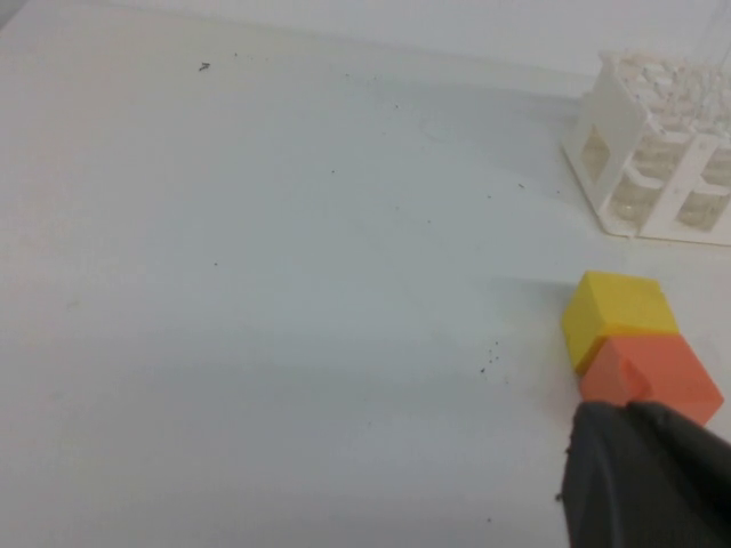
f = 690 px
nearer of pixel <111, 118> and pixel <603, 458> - pixel <603, 458>
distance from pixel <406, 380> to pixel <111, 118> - 27.4 cm
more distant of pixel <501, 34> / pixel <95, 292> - pixel <501, 34>
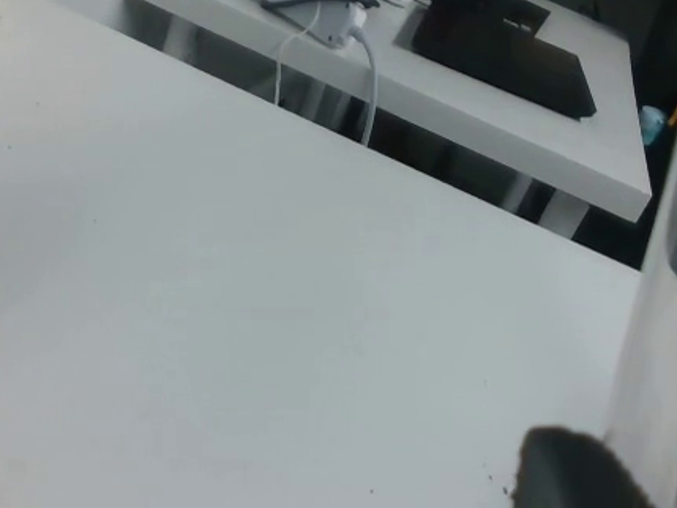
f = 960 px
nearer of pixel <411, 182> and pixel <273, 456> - pixel <273, 456>
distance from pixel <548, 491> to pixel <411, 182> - 62.8 cm
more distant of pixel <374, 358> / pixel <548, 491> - pixel <374, 358>
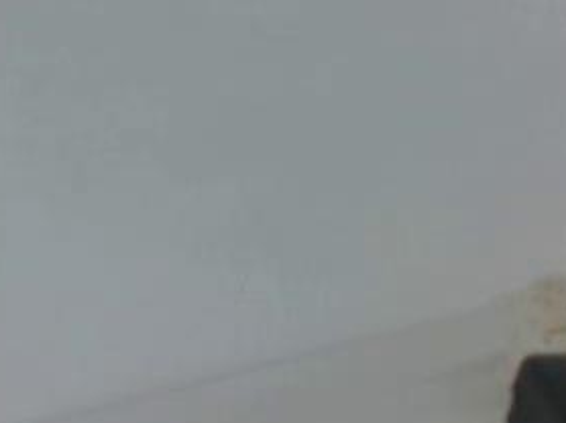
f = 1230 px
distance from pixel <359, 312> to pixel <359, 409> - 7.7 cm
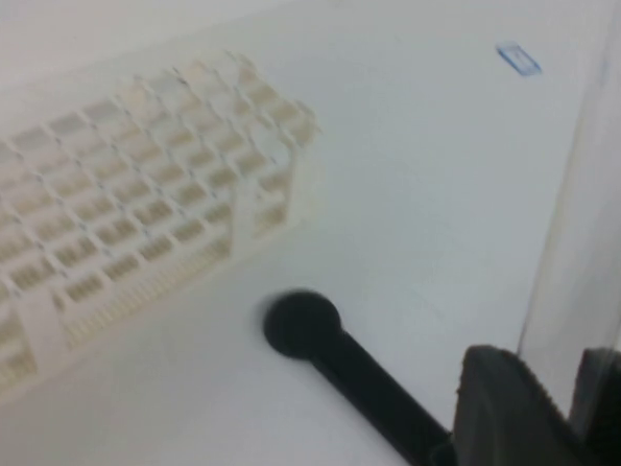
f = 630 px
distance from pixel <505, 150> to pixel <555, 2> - 24.9 cm
